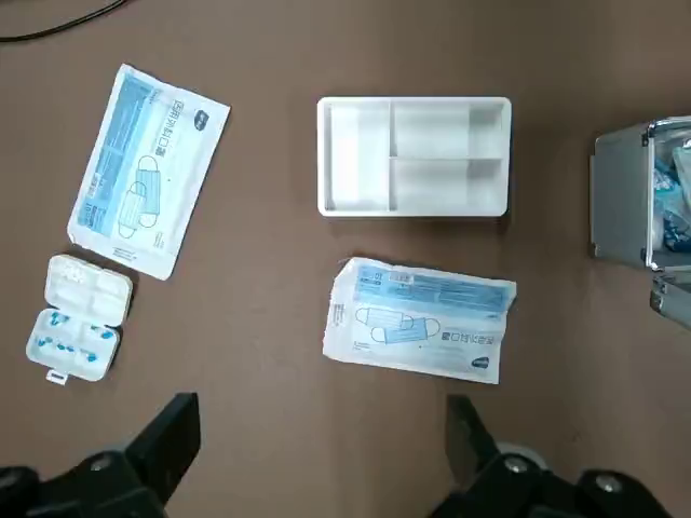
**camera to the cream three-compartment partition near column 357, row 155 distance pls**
It's 54.6 centimetres away.

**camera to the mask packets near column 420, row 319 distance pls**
It's 55.9 centimetres away.

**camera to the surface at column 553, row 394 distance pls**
It's 58.6 centimetres away.

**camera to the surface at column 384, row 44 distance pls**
It's 52.9 centimetres away.

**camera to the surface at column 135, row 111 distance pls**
It's 53.6 centimetres away.

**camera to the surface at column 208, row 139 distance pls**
It's 54.1 centimetres away.

